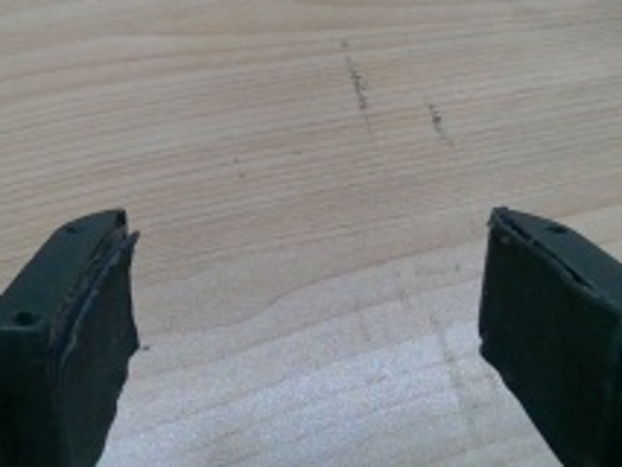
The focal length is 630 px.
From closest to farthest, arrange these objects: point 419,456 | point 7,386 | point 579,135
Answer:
1. point 7,386
2. point 419,456
3. point 579,135

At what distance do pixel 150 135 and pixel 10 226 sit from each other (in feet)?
0.17

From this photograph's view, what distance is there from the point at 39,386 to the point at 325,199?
0.13m

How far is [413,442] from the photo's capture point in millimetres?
160

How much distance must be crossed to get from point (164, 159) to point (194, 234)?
0.095 feet

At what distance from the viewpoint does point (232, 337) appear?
0.559 feet

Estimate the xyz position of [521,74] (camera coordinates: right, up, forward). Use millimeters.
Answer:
(68, 52, 212)

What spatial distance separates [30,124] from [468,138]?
0.14 metres

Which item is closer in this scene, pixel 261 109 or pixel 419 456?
pixel 419 456

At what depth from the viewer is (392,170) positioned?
0.20 meters

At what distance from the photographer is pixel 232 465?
15.5cm

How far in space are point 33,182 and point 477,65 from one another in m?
0.15

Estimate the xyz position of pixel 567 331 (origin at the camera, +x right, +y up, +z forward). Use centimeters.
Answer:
(3.3, -1.2, 8.5)

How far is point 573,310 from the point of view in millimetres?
84

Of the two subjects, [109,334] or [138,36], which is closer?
[109,334]

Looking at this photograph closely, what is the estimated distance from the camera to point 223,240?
0.18 metres

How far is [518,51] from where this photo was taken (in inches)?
8.52

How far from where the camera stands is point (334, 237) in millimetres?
185

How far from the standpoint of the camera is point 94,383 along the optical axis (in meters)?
0.08

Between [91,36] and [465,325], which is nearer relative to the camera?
[465,325]

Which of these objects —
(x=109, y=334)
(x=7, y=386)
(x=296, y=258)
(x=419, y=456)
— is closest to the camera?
(x=7, y=386)

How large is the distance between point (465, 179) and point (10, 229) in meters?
0.14

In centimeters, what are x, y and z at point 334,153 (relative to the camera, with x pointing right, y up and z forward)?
(0.7, 2.5, 19.7)
